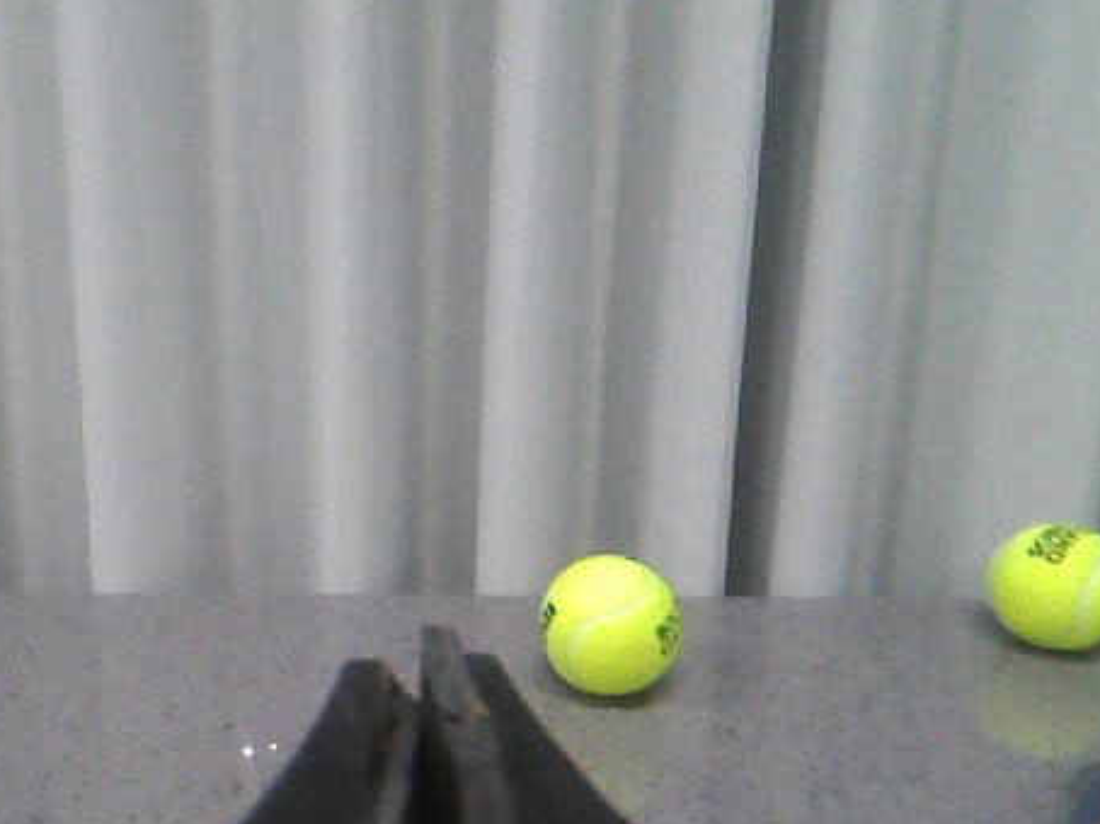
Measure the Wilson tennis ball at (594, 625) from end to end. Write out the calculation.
Actual size ≈ 6.6 cm
Edge pixels: (541, 625), (682, 625)
Size in the image = 682 − 541 = 141 px
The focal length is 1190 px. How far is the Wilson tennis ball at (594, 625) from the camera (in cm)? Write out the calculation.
Distance from the camera = focal length × actual size ÷ size in the image = 1190 × 6.6 ÷ 141 = 55.7 cm
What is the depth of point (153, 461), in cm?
68.8
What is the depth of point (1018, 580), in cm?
61.6
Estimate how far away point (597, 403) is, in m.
0.69
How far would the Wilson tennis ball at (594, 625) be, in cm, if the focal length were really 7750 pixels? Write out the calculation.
Distance from the camera = focal length × actual size ÷ size in the image = 7750 × 6.6 ÷ 141 = 362.8 cm
